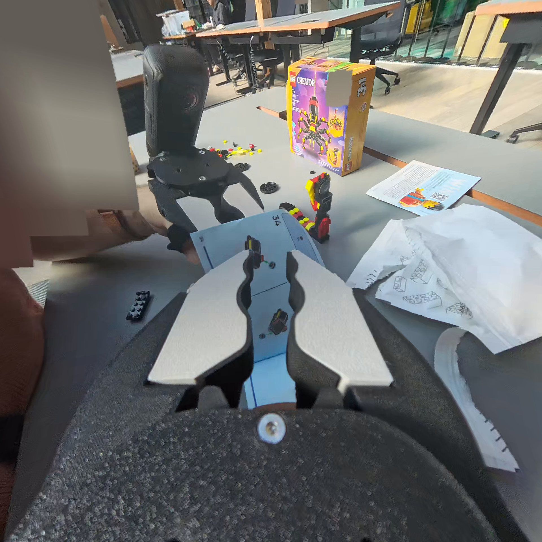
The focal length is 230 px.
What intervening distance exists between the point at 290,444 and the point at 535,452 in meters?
0.221

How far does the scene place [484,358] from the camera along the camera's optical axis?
192 mm

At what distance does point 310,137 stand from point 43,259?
1.544 feet

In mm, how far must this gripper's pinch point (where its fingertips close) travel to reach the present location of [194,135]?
164

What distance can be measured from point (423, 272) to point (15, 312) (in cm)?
41.5

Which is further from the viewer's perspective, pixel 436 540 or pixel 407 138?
pixel 407 138

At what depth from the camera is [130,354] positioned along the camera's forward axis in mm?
68

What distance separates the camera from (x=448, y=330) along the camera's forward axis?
0.185 metres

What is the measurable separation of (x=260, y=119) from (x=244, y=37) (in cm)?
340.8

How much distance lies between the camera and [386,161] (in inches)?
16.39

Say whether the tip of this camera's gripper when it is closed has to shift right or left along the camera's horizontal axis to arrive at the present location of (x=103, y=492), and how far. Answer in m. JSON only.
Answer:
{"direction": "left", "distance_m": 0.029}

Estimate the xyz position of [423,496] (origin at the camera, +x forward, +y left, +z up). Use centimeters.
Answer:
(4.1, -2.7, -4.0)

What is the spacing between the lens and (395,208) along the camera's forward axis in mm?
328

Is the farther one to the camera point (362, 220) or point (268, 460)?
point (362, 220)

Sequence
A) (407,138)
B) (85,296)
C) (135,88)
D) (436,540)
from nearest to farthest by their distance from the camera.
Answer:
(436,540) < (85,296) < (407,138) < (135,88)

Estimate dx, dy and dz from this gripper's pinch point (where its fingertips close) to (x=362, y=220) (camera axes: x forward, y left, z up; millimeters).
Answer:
(178, -131, 61)

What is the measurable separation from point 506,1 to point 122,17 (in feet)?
22.983

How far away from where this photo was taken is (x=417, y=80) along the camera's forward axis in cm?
281.8

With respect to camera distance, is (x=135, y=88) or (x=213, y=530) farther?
(x=135, y=88)

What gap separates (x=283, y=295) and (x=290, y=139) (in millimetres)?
416

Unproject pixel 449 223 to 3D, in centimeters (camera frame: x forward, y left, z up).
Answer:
(22.8, -17.9, 4.7)

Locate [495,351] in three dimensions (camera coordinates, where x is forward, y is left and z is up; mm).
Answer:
(155, -153, -55)

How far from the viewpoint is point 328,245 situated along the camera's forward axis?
30.2 centimetres

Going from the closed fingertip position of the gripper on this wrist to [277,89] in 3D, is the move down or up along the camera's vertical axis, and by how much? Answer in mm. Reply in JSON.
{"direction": "up", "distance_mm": 661}

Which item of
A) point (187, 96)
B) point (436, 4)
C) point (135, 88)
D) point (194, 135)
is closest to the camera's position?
point (187, 96)

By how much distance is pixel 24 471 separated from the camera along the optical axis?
18.8cm

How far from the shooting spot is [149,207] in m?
0.245
